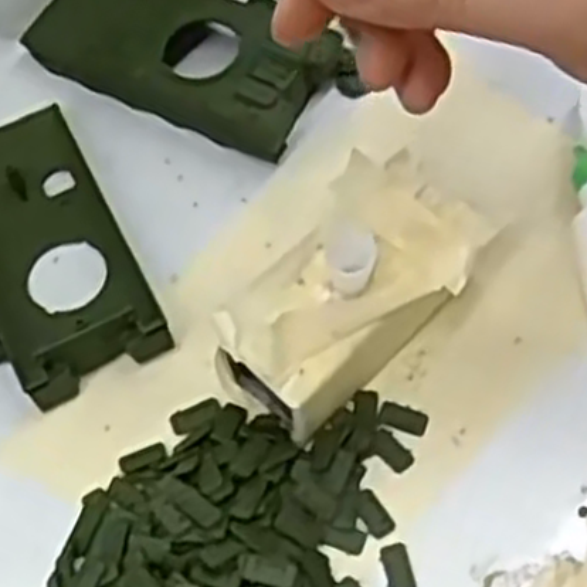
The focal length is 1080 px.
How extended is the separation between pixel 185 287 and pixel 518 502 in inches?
4.84

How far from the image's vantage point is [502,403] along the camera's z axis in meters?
0.317

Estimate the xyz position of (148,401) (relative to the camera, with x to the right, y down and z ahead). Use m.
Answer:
(-0.044, 0.033, 0.325)

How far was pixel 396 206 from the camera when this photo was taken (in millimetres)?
312

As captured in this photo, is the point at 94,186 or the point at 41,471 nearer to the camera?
the point at 41,471

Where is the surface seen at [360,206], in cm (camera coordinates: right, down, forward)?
(1.9, -2.5, 31.1)

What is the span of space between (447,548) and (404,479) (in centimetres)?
2.3

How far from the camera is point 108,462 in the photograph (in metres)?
0.316

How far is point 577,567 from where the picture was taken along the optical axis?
0.293m

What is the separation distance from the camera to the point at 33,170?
36.5 cm

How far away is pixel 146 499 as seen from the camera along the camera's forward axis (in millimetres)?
302

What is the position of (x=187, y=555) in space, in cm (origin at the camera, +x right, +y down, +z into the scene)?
(-2.9, 7.1, 28.8)

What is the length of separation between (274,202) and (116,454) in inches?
3.82

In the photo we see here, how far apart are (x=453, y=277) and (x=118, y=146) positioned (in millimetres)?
134

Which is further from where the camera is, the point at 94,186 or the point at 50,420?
the point at 94,186

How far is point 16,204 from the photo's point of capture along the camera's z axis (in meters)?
0.358

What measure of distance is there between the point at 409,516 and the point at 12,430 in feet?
0.394

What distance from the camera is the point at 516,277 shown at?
0.336 m

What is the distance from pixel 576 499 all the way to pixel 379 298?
0.081m

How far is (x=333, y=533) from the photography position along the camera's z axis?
11.85 inches
